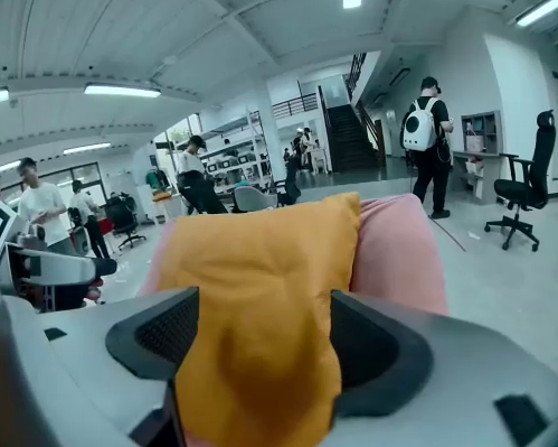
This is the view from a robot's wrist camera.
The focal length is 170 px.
Okay, point (219, 160) versus point (229, 239): which one's closer to the camera?
point (229, 239)

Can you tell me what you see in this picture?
A soft orange item sits between my gripper's dark pads with something pink behind it, in a large bright indoor space with several people, office chairs, shelves and a staircase.

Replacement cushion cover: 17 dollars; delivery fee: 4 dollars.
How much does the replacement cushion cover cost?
The replacement cushion cover costs 17 dollars.

Compared with point (187, 115), is point (239, 249) farther from the camera? (yes/no)
no

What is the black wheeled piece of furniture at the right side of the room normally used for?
It is an office chair, normally used for sitting at a desk.

Point (219, 160) to point (229, 239), how far? Answer in centimeters. No need to be exact.
325 centimeters

Which is farther away in this picture, the pillow at pixel (261, 275) or point (385, 208)?
point (385, 208)

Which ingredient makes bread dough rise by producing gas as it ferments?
Yeast

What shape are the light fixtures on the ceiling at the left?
They are long and narrow, like straight bars.

